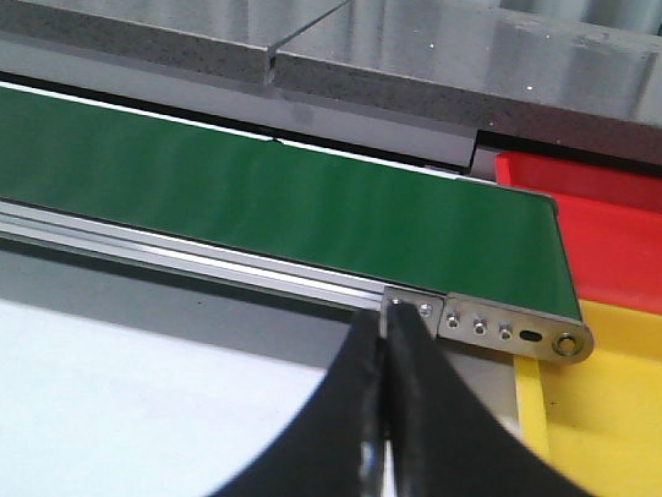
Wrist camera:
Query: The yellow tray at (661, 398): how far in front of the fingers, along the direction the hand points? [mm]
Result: 210mm
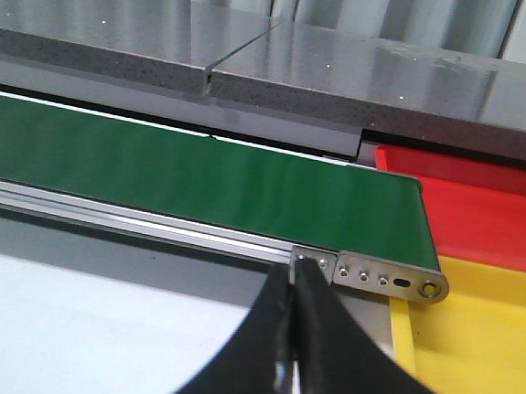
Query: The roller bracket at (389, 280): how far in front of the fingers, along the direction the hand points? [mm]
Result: 179mm
